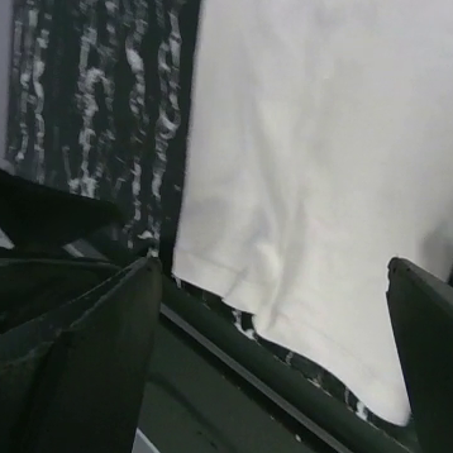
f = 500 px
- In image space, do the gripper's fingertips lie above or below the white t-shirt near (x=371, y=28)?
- In the photo, the gripper's fingertips are below the white t-shirt near (x=371, y=28).
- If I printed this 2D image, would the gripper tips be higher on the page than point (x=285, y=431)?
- Yes.
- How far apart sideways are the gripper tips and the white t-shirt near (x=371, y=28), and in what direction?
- For the white t-shirt near (x=371, y=28): 55 mm right.
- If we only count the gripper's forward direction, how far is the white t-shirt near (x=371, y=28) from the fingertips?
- It's 173 mm.
